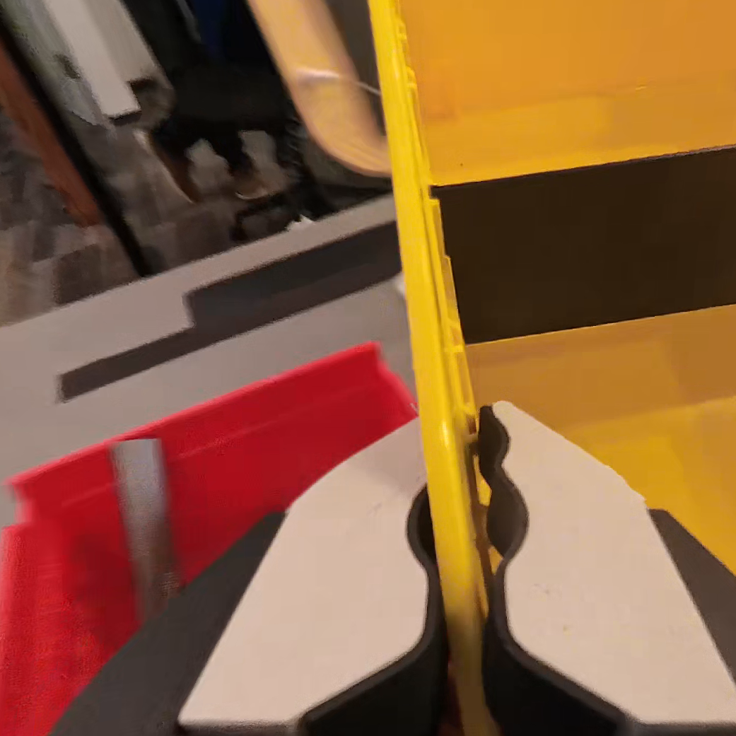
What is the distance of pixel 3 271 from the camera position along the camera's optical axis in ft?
8.645

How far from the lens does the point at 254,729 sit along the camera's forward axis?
6.0cm

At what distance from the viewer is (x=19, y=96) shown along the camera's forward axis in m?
2.511

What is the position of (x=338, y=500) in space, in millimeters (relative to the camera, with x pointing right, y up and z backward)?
(-4, -23, -96)

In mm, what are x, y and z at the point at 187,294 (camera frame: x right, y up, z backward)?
(-184, 68, -681)

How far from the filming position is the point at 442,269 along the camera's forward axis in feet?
0.449

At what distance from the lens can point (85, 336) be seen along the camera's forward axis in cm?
66.0

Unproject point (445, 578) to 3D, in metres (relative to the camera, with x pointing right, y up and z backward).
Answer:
(0.013, -0.036, -0.089)

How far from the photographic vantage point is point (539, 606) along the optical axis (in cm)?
6.9

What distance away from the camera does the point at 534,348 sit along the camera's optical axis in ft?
0.687

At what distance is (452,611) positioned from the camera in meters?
0.089

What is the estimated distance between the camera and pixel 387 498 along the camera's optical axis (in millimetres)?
95
